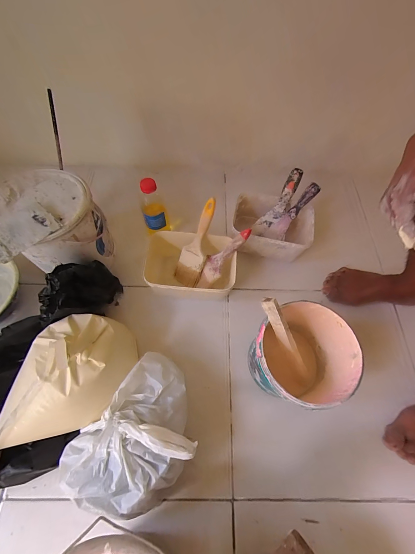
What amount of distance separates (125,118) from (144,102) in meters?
0.071

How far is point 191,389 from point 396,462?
0.413 meters

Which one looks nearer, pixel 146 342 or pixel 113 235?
pixel 146 342

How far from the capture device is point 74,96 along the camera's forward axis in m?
0.497

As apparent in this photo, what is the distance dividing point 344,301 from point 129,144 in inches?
26.67

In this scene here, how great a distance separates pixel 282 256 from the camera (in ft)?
2.074

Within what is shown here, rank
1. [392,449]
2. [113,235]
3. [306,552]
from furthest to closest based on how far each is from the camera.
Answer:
[113,235] > [392,449] > [306,552]

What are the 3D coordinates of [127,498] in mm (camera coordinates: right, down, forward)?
(-116, 320, 360)

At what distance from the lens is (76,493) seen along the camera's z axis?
1.152 ft

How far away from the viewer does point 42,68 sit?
42.3 cm

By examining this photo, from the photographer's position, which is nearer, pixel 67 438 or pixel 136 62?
pixel 136 62

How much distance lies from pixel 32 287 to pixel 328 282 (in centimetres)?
72.4

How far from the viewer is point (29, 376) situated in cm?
42.2

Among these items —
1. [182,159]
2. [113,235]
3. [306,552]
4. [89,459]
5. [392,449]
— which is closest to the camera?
[306,552]

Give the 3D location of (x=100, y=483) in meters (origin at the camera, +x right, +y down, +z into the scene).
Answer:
(-0.151, 0.291, 0.351)

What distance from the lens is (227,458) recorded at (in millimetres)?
468

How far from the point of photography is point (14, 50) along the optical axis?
0.388 m

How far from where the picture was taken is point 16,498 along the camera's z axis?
1.423 ft

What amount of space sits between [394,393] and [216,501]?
1.339 feet

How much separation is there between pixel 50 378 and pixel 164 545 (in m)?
0.334

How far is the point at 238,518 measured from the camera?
0.428 m

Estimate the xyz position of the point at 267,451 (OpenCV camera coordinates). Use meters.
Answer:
(0.116, 0.336, 0.477)

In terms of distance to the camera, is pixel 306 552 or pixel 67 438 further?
pixel 67 438
